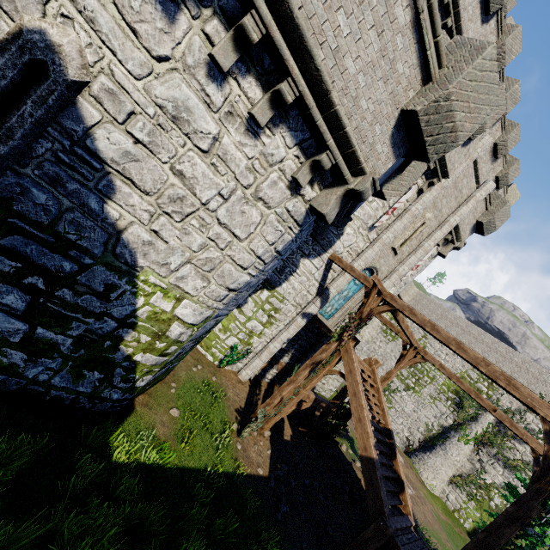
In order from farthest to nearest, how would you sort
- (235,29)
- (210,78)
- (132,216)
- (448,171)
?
(448,171), (132,216), (210,78), (235,29)

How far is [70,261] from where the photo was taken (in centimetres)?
488

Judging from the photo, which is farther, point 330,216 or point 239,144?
point 330,216

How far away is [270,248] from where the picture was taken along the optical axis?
6664 mm

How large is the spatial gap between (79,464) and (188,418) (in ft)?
12.7

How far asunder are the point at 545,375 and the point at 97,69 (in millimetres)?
38995

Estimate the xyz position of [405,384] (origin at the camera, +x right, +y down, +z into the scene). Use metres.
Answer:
(15.95, 13.42, 33.69)

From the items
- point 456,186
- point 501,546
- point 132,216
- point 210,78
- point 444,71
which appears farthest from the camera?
point 456,186

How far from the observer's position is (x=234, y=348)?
13.0 m

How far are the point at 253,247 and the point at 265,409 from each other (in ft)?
23.8

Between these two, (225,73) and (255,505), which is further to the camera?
(255,505)

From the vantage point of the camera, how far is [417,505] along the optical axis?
2042 cm

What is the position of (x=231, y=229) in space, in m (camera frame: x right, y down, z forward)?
(-0.93, -0.99, 5.91)

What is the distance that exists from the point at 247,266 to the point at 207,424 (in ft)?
20.8

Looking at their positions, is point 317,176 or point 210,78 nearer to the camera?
point 210,78

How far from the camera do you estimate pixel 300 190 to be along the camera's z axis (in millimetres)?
6180

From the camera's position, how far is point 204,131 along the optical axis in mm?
4816

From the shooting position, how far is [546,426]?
638 cm

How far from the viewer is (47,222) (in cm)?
447

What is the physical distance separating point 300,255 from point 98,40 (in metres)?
10.2

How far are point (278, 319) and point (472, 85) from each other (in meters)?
10.9

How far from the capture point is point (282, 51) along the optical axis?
14.3 ft

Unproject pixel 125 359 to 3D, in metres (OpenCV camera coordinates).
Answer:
(-3.46, 1.95, 6.34)
